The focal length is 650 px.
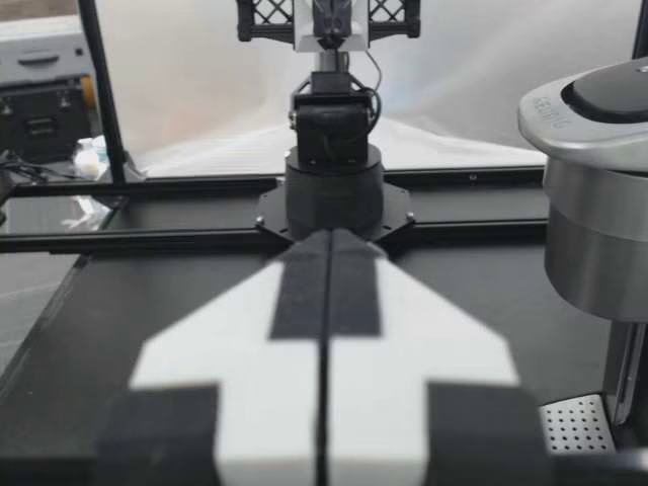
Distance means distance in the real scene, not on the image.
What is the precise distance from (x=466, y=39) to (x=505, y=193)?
0.777 feet

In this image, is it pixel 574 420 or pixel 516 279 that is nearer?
pixel 574 420

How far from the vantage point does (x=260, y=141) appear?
1.056 m

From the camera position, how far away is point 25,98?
244.7 centimetres

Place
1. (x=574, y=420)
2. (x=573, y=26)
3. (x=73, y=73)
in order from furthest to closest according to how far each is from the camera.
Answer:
(x=73, y=73) > (x=573, y=26) > (x=574, y=420)

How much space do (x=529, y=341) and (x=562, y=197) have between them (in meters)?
0.338

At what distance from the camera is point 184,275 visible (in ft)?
2.440

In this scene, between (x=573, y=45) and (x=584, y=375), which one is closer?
(x=584, y=375)

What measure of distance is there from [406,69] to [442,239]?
33.2 cm

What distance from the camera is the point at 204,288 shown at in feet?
2.363

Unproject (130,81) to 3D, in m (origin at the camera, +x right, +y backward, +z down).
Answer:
(-0.280, -0.945, -0.250)

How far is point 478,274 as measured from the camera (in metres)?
0.734

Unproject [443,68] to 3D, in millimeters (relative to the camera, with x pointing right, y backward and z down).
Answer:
(187, -983, -281)

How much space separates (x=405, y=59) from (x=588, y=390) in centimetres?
61.2

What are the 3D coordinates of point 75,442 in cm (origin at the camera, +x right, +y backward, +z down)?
(-19.7, -51.6, 15.3)

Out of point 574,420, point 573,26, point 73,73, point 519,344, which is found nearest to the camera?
point 574,420

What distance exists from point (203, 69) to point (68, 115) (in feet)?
5.740

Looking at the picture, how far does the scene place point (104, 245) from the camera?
80.3 centimetres

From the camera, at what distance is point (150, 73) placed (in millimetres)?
950

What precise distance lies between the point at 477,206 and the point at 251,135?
0.393 metres

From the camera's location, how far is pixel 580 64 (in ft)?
2.984

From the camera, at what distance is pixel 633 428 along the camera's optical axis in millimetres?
477

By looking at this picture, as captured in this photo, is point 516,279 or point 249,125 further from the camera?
point 249,125
